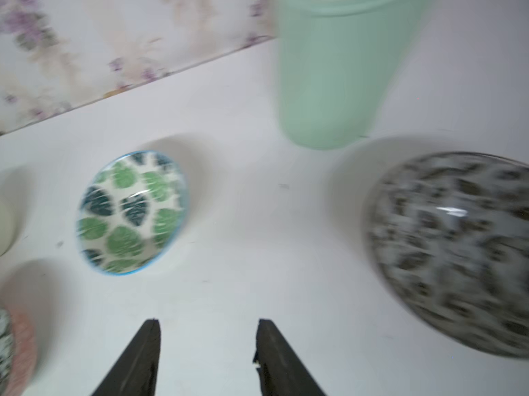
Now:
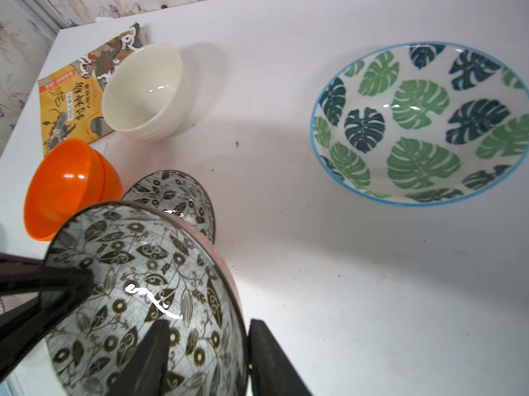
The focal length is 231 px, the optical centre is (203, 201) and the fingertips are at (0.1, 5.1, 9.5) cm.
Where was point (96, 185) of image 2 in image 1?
out of view
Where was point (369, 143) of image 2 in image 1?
[138, 220]
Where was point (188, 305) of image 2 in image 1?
out of view
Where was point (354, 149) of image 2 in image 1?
[132, 226]
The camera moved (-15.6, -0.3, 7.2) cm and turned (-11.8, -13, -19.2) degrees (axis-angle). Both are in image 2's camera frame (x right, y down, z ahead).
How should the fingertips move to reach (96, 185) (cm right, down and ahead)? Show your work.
In image 1: out of view, so can't triangulate
Estimated depth ~ 24.3 cm
Right of the camera = (x - centre x) * depth / focal length = (96 - 203) * 24.3 / 231 = -11.3 cm
Down from the camera = (y - centre y) * depth / focal length = (185 - 201) * 24.3 / 231 = -1.7 cm
From the fingertips = (right, down, depth) - fingertips = (-11.3, -1.7, 24.3) - (0.1, 5.1, 9.5) = (-11.4, -6.8, 14.8) cm
If I closed now, would that point be between the fingertips? no
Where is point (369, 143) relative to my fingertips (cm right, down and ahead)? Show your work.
In image 1: (138, 220)
Lens distortion: small
Without the rotation = (138, 220) rotated by (11.8, 13, 19.2) degrees = (196, 160)
Parallax in x = 196 - 369 = -173 px
Pixels from centre = 196 - 203 = -7 px
Depth = (focal length * move right - pixels from centre * move ahead) / parallax = (231 * (-15.6) - (-7) * 7.2) / (-173) = (-3603.6 - (-50.4)) / (-173) = -3553.2 / (-173) = 20.5 cm
Right of the camera ~ 14.8 cm
Down from the camera ~ -4.8 cm
From the fingertips = (right, down, depth) - fingertips = (14.8, -4.8, 20.5) - (0.1, 5.1, 9.5) = (14.7, -9.9, 11.0) cm
If I closed now, would that point be between the fingertips? no
